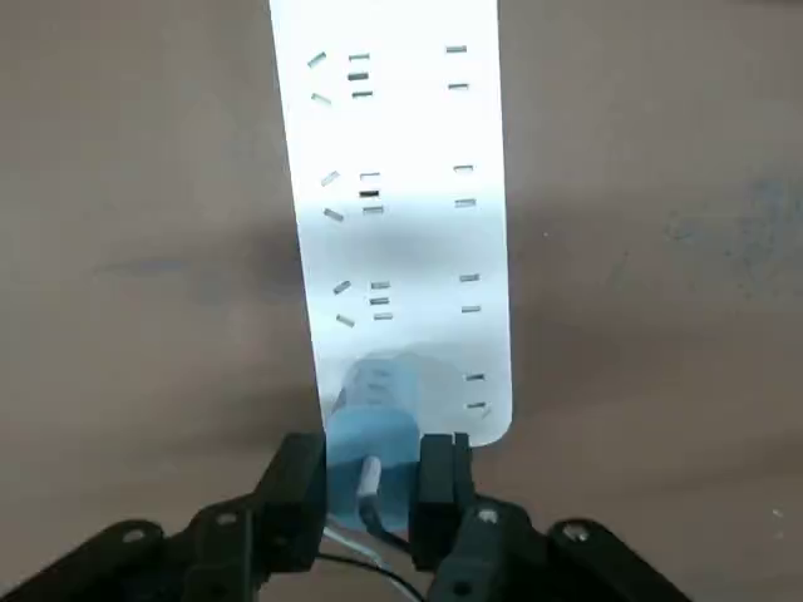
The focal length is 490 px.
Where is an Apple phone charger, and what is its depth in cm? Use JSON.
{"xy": [373, 433], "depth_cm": 13.0}
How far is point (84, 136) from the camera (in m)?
0.194
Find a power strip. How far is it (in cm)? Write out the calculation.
Position in the image: (395, 164)
Endpoints: (298, 226), (504, 218)
Apparent size = sqrt((504 - 298)**2 + (226 - 218)**2) = 206 px
True size ~ 7.9 cm
Depth = focal length * true size / apparent size = 490 * 7.9 / 206 = 18.8 cm
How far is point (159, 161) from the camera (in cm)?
19.8
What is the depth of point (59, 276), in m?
0.207
